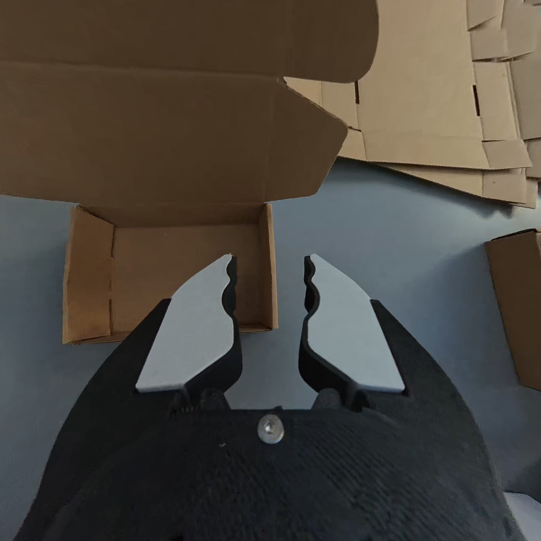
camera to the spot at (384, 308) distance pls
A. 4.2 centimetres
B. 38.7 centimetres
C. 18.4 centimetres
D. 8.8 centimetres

D

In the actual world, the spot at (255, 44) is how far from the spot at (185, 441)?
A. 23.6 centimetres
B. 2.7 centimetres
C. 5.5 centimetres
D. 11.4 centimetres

D

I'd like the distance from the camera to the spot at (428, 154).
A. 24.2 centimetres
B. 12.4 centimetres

A

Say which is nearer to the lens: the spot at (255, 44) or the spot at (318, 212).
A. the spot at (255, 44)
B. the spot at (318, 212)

A

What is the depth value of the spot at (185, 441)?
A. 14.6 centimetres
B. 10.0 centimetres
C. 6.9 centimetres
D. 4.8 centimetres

D

